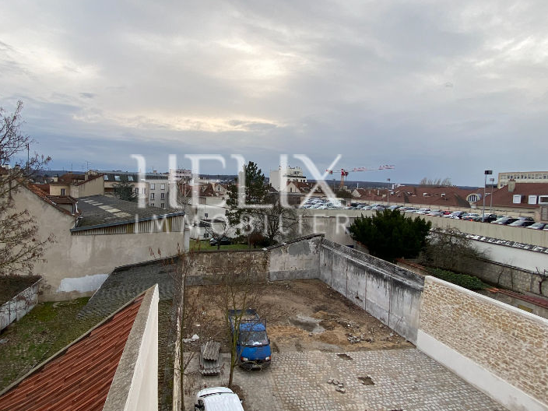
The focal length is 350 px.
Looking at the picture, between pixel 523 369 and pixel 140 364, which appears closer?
pixel 140 364

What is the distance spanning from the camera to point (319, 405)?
9449mm

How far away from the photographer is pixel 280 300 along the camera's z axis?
17.4 meters

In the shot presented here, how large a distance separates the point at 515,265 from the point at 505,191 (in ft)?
114

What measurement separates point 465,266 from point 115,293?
17085 mm

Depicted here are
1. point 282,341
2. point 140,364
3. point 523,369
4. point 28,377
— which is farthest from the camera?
point 282,341

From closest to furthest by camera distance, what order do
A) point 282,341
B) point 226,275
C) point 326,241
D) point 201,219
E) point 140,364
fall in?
point 140,364, point 282,341, point 226,275, point 326,241, point 201,219

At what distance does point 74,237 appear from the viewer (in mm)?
15404

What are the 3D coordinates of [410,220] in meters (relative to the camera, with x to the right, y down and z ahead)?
(7.67, 0.89, 20.76)

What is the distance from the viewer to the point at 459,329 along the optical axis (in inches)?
454

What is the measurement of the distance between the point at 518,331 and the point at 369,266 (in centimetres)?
703

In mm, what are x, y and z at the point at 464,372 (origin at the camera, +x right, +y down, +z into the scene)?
(5749, 5128, 11311)

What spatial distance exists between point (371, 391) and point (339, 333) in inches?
149

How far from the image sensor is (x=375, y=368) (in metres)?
11.6

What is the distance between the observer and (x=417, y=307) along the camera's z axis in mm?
13336

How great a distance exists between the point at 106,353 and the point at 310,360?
9440 millimetres

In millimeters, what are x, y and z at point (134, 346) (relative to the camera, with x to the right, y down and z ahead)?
(-1307, 1308, 3115)

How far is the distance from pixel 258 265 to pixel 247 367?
9.31 metres

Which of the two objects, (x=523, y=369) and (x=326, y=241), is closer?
(x=523, y=369)

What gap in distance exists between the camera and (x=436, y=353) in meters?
12.4

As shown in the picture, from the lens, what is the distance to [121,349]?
135 inches

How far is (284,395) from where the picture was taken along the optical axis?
385 inches

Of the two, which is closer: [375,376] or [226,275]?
[375,376]
